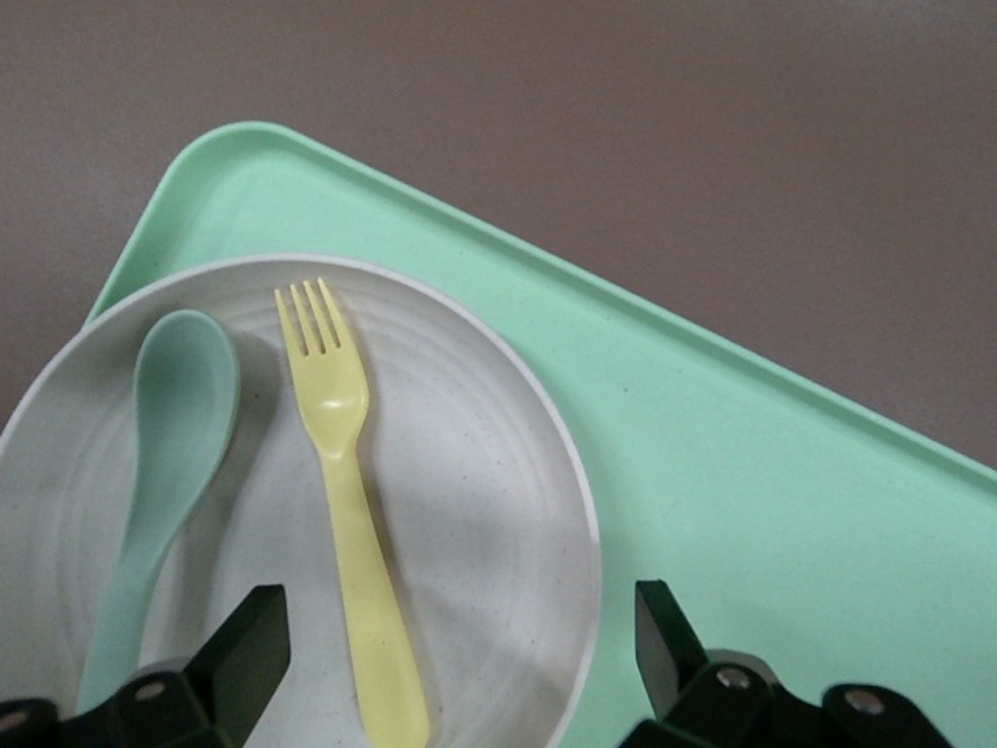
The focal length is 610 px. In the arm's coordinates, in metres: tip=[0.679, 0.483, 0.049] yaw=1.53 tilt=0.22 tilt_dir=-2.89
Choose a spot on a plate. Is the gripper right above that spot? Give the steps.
Plate: pixel (475, 483)
Spot straight below the gripper: (476, 564)
Offset right in the picture ≈ 0.000 m
Offset up in the picture ≈ 0.027 m
Picture right, in the arm's axes = (cos(yaw), sin(yaw)) = (cos(1.53), sin(1.53)) = (0.041, 0.999)
Picture up, in the arm's axes = (-sin(yaw), cos(yaw)) = (-0.999, 0.041)
Move = offset right × picture right + offset up × picture up = 0.000 × (0.041, 0.999) + 0.027 × (-0.999, 0.041) = (-0.027, 0.001) m
Goal = tip + move = (0.679, 0.483) + (-0.027, 0.001) = (0.652, 0.484) m
Distance to move = √((-0.027)² + 0.001²) = 0.027 m
Lined up (within 0.02 m)? 0.027 ≥ 0.02, so no
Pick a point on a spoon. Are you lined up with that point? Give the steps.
Spoon: pixel (189, 365)
Spot straight below the gripper: (476, 564)
Offset right in the picture ≈ -0.088 m
Offset up in the picture ≈ 0.065 m
Picture right, in the arm's axes = (cos(yaw), sin(yaw)) = (cos(1.53), sin(1.53)) = (0.041, 0.999)
Picture up, in the arm's axes = (-sin(yaw), cos(yaw)) = (-0.999, 0.041)
Move = offset right × picture right + offset up × picture up = -0.088 × (0.041, 0.999) + 0.065 × (-0.999, 0.041) = (-0.069, -0.085) m
Goal = tip + move = (0.679, 0.483) + (-0.069, -0.085) = (0.610, 0.398) m
Distance to move = √((-0.069)² + (-0.085)²) = 0.109 m
Lined up (within 0.02 m)? 0.109 ≥ 0.02, so no
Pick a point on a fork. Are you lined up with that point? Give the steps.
Fork: pixel (327, 366)
Spot straight below the gripper: (476, 564)
Offset right in the picture ≈ -0.046 m
Offset up in the picture ≈ 0.065 m
Picture right, in the arm's axes = (cos(yaw), sin(yaw)) = (cos(1.53), sin(1.53)) = (0.041, 0.999)
Picture up, in the arm's axes = (-sin(yaw), cos(yaw)) = (-0.999, 0.041)
Move = offset right × picture right + offset up × picture up = -0.046 × (0.041, 0.999) + 0.065 × (-0.999, 0.041) = (-0.067, -0.043) m
Goal = tip + move = (0.679, 0.483) + (-0.067, -0.043) = (0.612, 0.440) m
Distance to move = √((-0.067)² + (-0.043)²) = 0.080 m
Lined up (within 0.02 m)? 0.080 ≥ 0.02, so no
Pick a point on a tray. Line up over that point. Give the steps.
Tray: pixel (821, 538)
Spot straight below the gripper: (476, 564)
Offset right in the picture ≈ 0.118 m
Offset up in the picture ≈ 0.007 m
Picture right, in the arm's axes = (cos(yaw), sin(yaw)) = (cos(1.53), sin(1.53)) = (0.041, 0.999)
Picture up, in the arm's axes = (-sin(yaw), cos(yaw)) = (-0.999, 0.041)
Move = offset right × picture right + offset up × picture up = 0.118 × (0.041, 0.999) + 0.007 × (-0.999, 0.041) = (-0.002, 0.118) m
Goal = tip + move = (0.679, 0.483) + (-0.002, 0.118) = (0.677, 0.601) m
Distance to move = √((-0.002)² + 0.118²) = 0.118 m
Lined up to begin with (within 0.02 m)? 0.118 ≥ 0.02, so no
